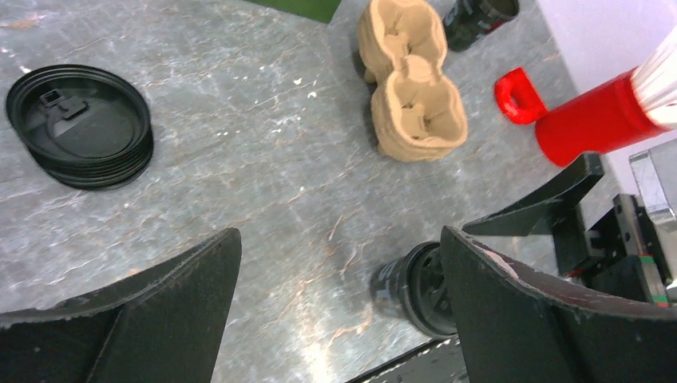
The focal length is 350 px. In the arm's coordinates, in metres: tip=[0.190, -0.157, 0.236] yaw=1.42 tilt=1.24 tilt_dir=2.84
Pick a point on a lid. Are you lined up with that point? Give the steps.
Lid: pixel (78, 115)
Where the gripper would land if lowered straight down: (253, 278)
Gap right in the image ≈ -0.160 m
Gap up in the image ≈ 0.122 m
Image right, in the arm's axes = (cos(yaw), sin(yaw)) = (cos(1.42), sin(1.42)) = (0.150, 0.989)
Image up, in the arm's axes = (-sin(yaw), cos(yaw)) = (-0.989, 0.150)
Move = gap right * image right + gap up * image up = -0.160 * (0.150, 0.989) + 0.122 * (-0.989, 0.150) = (-0.145, -0.140) m
Goal = tip + move = (0.190, -0.157) + (-0.145, -0.140) = (0.045, -0.297) m
Length of the move = sqrt((-0.145)^2 + (-0.140)^2) = 0.202 m
Lined up (within 0.02 m)? 0.202 >= 0.02, so no
